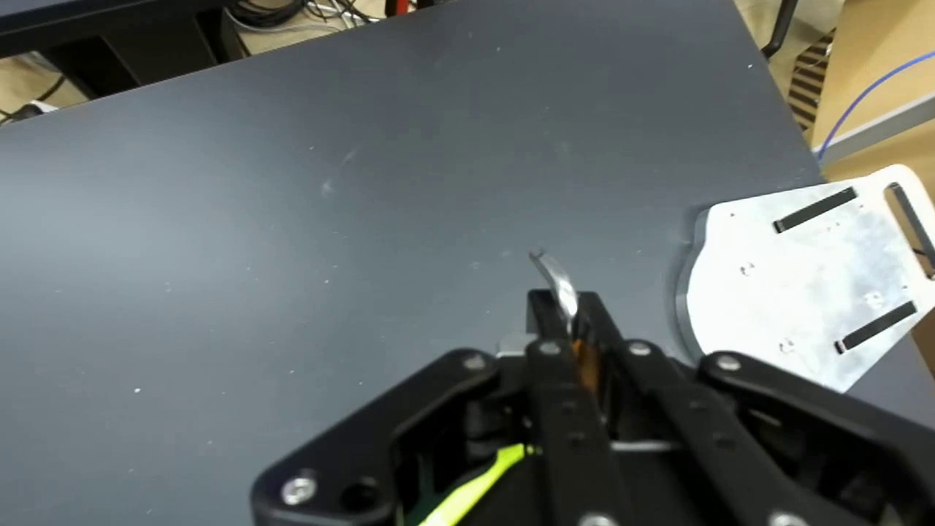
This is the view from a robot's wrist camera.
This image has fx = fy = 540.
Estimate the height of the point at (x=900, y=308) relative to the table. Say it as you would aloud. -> Twenty-one millimetres
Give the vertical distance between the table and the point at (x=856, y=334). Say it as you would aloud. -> Twenty-two millimetres
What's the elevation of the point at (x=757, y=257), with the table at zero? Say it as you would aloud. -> Twenty-one millimetres
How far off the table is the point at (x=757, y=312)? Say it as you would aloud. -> Twenty-one millimetres
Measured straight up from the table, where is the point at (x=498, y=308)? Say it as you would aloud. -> Zero millimetres
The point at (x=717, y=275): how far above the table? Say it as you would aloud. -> Twenty millimetres
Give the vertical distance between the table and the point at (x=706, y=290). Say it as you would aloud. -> Twenty millimetres
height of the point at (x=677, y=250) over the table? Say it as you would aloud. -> Zero millimetres
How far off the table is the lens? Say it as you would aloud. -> Four hundred ten millimetres
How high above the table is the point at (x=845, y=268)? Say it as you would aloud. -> Twenty-two millimetres
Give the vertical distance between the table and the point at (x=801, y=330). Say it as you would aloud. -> Twenty-one millimetres
